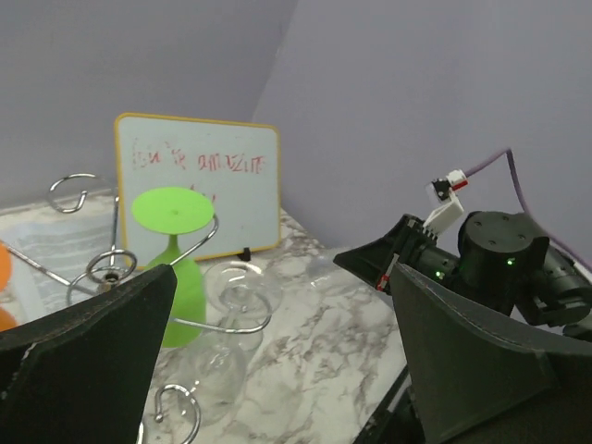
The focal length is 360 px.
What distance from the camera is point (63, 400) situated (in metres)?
0.08

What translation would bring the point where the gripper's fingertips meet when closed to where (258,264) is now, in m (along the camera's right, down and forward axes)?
(-0.086, 0.067, 0.684)

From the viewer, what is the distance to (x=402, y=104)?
2.586 ft

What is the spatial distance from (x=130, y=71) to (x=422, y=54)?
0.57 meters

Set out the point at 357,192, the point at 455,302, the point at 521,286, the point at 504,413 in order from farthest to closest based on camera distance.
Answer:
the point at 357,192
the point at 521,286
the point at 455,302
the point at 504,413

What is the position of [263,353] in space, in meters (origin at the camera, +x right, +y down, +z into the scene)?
(-0.066, 0.234, 0.665)

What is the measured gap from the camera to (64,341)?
0.08 metres

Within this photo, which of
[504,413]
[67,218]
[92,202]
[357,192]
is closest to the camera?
[504,413]

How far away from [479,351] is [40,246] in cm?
74.1

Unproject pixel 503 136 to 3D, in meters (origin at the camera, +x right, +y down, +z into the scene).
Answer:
(0.393, -0.173, 0.689)

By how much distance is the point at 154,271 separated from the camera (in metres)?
0.14

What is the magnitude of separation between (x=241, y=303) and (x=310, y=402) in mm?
414

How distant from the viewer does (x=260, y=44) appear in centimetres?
87.5

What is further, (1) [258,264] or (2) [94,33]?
(1) [258,264]

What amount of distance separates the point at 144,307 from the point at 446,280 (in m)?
0.35

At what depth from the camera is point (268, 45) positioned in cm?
89.9

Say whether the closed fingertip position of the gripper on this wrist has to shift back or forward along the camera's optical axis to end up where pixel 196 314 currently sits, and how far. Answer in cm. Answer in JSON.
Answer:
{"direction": "forward", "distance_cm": 25.1}

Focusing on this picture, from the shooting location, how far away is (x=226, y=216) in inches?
30.24

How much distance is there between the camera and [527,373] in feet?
0.20

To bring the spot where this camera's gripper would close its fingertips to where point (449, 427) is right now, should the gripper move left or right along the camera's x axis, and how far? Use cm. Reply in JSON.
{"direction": "right", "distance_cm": 4.6}

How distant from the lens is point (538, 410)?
0.06 meters

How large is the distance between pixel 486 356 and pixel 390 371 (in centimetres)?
75.5

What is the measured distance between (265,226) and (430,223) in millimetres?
463

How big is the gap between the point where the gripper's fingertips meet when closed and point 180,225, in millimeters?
211

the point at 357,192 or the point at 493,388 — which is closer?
the point at 493,388

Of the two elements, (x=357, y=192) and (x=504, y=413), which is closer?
(x=504, y=413)

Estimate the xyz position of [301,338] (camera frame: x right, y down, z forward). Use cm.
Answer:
(0.4, 22.4, 72.7)
